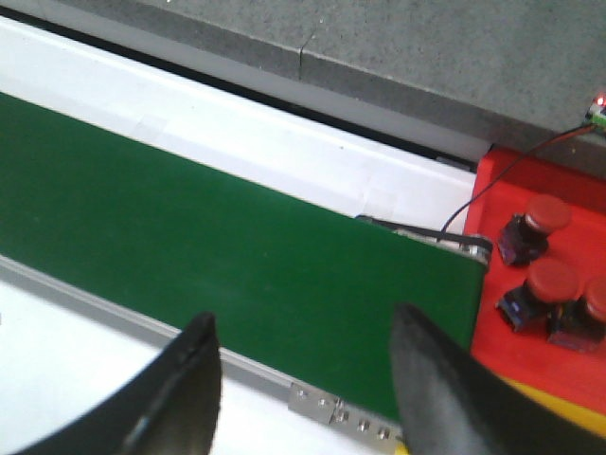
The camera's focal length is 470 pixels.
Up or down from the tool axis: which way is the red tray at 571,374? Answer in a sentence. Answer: For pointing at the red tray at 571,374, the required vertical shift in the tool frame is down.
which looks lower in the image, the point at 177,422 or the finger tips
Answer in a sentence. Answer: The point at 177,422 is lower in the image.
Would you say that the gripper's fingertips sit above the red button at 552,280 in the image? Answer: No.
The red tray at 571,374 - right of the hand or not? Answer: Yes
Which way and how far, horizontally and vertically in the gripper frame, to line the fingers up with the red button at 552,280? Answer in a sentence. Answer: The alignment correction needed for the red button at 552,280 in the gripper frame is 0.191 m right and 0.102 m down.
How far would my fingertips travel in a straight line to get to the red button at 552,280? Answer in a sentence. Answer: The red button at 552,280 is located 0.313 m from the end effector's fingertips.
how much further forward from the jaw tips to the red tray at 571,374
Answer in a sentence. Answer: Along the gripper's pointing direction, the red tray at 571,374 lies ahead of the fingertips by 0.230 m.
